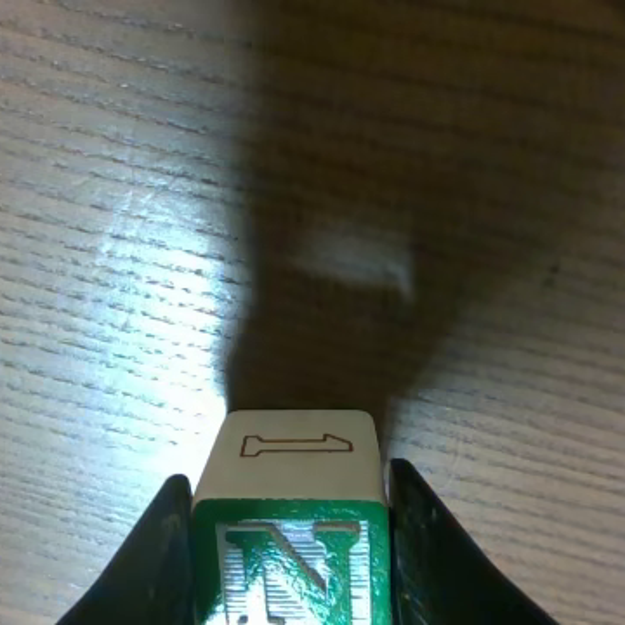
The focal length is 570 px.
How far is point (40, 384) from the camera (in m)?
0.12
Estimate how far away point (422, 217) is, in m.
0.09
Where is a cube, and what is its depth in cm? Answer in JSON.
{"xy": [289, 518], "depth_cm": 8.2}
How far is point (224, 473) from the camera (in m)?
0.09
